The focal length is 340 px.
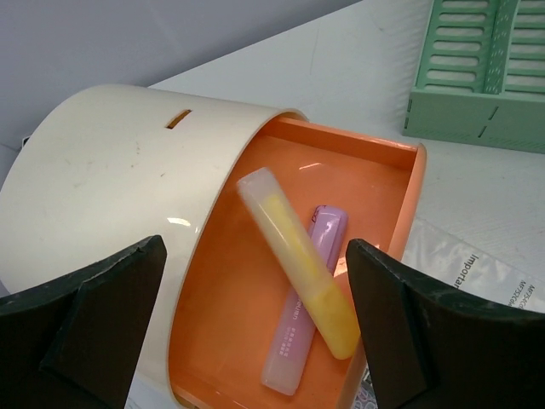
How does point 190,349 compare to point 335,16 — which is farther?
point 335,16

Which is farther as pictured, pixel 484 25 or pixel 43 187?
pixel 484 25

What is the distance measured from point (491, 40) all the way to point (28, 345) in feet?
1.79

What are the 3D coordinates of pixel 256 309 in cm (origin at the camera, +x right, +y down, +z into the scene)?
(-0.6, 6.6, 21.7)

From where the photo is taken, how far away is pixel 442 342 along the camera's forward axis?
0.07 m

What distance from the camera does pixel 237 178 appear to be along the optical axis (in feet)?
0.84

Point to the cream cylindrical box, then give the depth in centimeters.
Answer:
(111, 170), 20.1 centimeters

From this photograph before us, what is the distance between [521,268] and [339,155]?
25.2 centimetres

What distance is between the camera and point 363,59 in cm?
47.3

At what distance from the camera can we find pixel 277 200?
0.20 meters

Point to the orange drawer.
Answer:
(221, 290)

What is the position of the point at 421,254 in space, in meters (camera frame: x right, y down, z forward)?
(0.172, 0.051, 0.366)

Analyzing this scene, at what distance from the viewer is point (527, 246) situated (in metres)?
0.34

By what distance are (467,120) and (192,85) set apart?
1.309ft

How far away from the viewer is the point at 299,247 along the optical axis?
0.634 feet

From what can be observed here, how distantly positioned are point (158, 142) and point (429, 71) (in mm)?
390

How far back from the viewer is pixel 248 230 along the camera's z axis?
0.24 meters

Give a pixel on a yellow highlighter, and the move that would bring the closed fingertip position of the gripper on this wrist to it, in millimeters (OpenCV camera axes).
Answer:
(298, 264), offset (24, 16, 42)

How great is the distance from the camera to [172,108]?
8.81 inches

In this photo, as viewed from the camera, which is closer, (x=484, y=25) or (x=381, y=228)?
(x=381, y=228)
